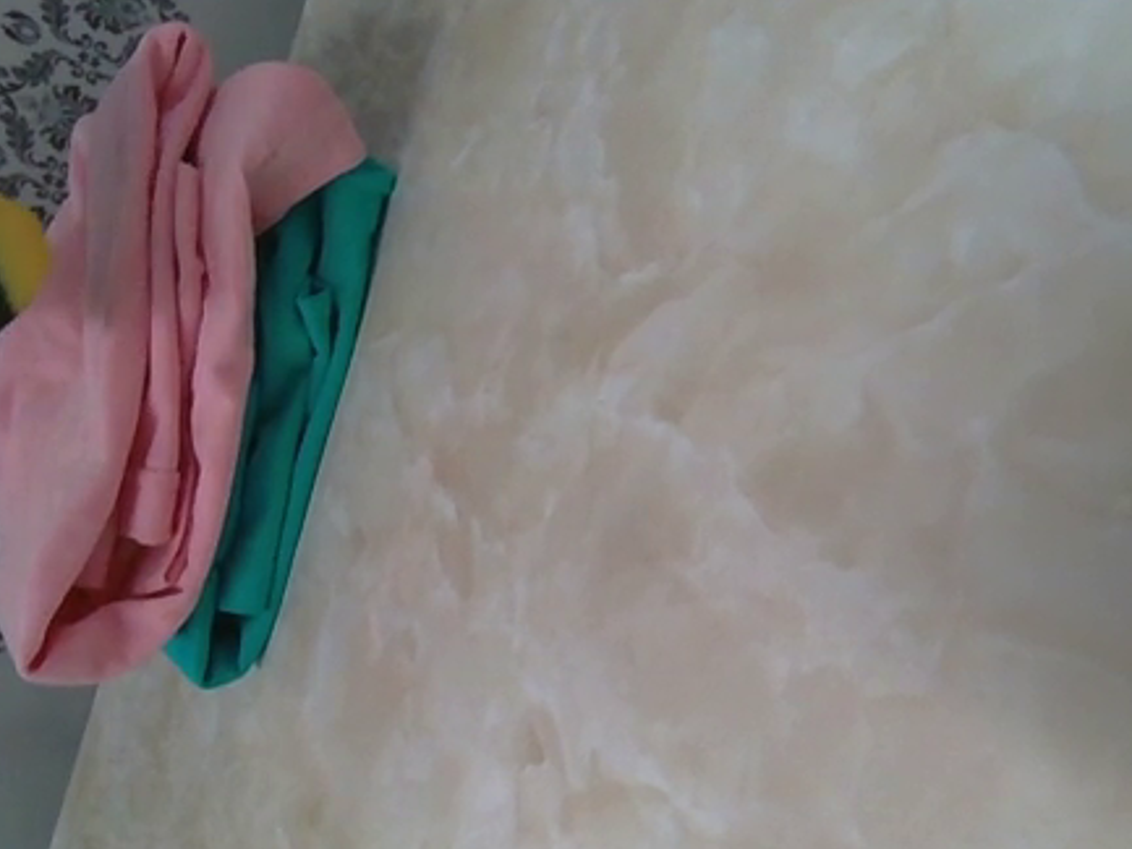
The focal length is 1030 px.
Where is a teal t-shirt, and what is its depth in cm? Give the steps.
Pixel: (294, 385)
Edge pixels: (210, 687), (334, 182)
Size in the image = √((334 - 210)² + (687 - 182)²) = 520 px
True size ≈ 17.5 cm
Distance = focal length × true size / size in the image = 1030 × 17.5 / 520 = 34.7 cm
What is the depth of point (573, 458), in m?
0.237
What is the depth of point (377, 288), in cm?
34.2
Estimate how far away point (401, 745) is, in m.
0.271
